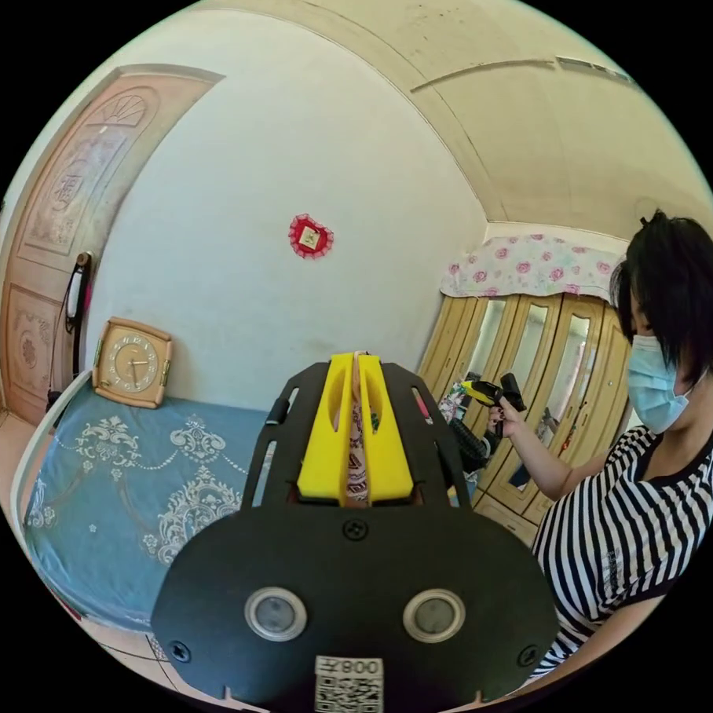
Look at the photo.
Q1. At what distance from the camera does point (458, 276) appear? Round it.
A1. 199 centimetres.

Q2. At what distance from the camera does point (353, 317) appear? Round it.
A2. 152 centimetres.

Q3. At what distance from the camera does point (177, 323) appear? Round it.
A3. 88 centimetres.

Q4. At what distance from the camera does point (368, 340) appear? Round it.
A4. 166 centimetres.

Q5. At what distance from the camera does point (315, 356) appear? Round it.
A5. 143 centimetres.

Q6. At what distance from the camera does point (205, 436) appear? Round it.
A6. 76 centimetres.

